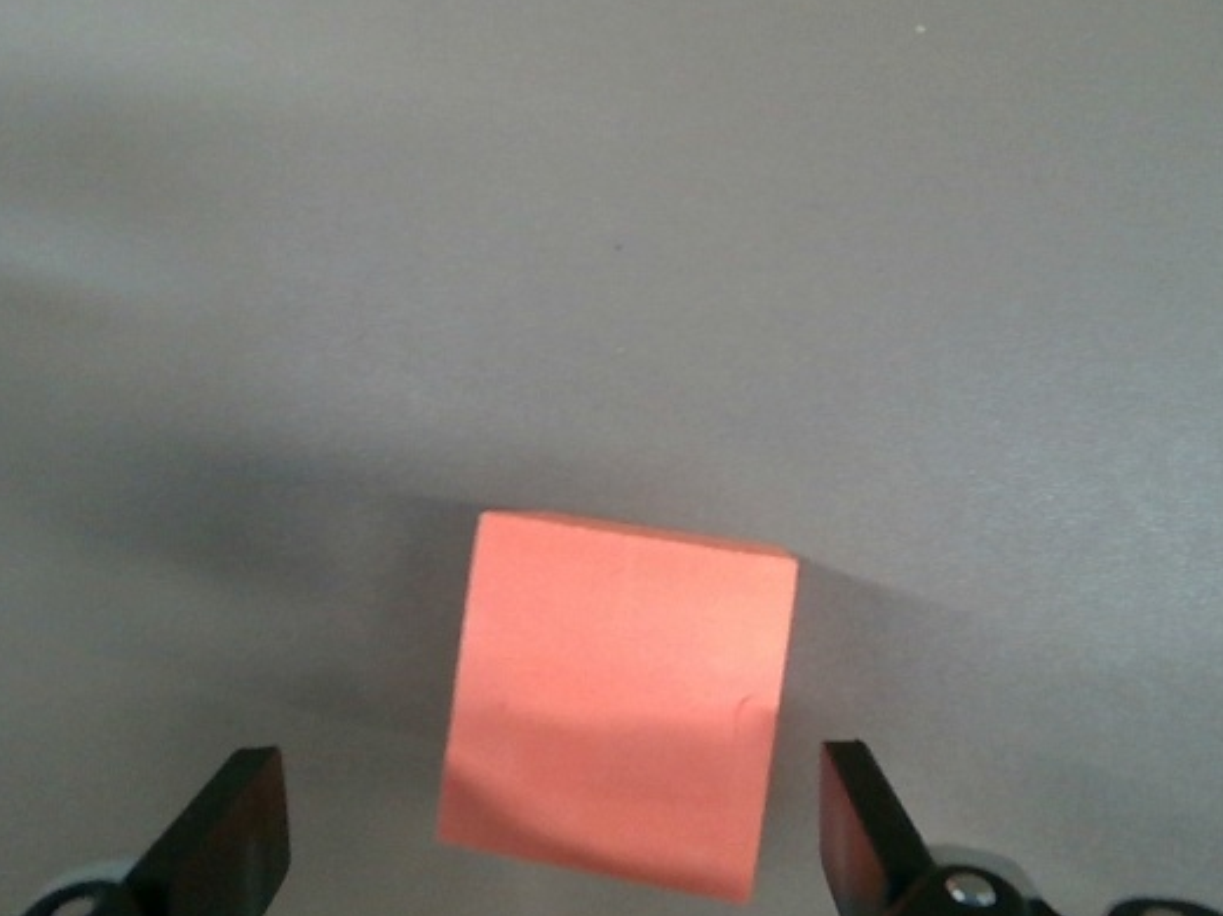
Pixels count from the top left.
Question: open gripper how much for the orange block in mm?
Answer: approx. 58 mm

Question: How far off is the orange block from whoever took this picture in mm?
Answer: approx. 162 mm

